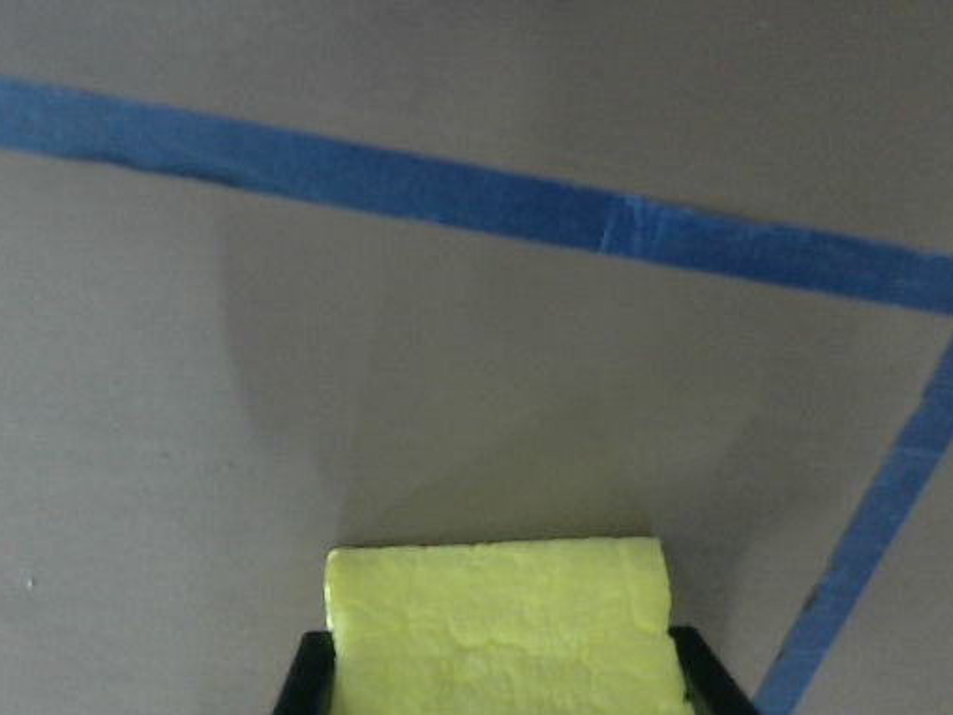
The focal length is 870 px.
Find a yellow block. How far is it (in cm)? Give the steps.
Position in the image: (509, 678)
Opposite edges: (336, 674), (680, 674)
Size in pixels = 680 − 336 = 344 px
Physical size ≈ 4.8 cm
Depth = focal length × physical size / size in pixels = 870 × 4.8 / 344 = 12.1 cm
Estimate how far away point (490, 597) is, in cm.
12.9
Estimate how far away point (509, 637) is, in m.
0.123
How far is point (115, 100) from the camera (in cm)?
11.8
